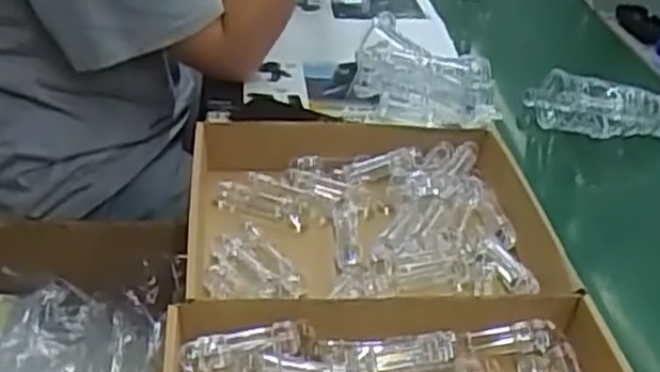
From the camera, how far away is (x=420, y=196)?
2.475ft

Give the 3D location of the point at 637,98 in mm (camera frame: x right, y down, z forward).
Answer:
(372, -105, 940)

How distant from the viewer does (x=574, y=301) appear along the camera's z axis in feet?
1.973

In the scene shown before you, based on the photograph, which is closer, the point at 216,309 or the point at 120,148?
the point at 216,309

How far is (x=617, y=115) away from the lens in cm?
94.1

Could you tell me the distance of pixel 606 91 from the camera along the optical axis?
92.7 cm

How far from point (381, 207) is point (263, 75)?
326 mm

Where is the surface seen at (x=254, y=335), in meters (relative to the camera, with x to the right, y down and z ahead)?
(-0.053, 0.106, 0.556)

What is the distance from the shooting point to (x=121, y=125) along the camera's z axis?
106.5 cm

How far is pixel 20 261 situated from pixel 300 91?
0.380 m

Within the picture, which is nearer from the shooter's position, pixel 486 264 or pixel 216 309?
pixel 216 309

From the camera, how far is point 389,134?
80.3cm

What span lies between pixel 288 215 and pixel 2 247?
1.183 feet

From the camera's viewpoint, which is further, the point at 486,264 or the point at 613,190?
the point at 613,190

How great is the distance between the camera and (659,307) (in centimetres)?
104.6

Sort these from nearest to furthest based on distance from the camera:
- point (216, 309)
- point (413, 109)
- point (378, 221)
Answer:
point (216, 309) → point (378, 221) → point (413, 109)

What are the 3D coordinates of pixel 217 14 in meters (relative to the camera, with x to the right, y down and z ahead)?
(-0.132, -0.202, 0.942)

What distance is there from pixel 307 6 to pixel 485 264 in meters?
0.734

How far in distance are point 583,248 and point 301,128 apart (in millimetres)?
478

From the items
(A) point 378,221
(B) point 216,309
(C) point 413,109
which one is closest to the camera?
(B) point 216,309

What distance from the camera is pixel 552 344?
588mm

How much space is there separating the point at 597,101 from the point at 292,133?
1.264 feet

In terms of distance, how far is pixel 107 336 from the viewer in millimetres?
889
